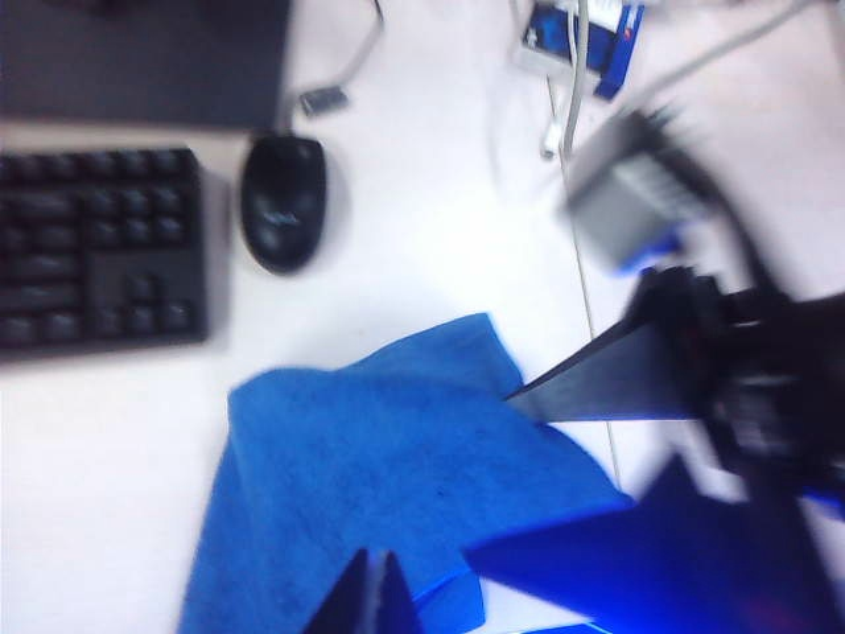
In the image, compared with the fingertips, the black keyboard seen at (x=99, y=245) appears higher.
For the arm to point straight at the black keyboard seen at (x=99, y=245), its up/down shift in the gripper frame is 0.068 m down.
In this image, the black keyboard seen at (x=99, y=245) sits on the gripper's left.
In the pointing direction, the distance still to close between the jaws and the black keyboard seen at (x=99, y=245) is 0.297 m.
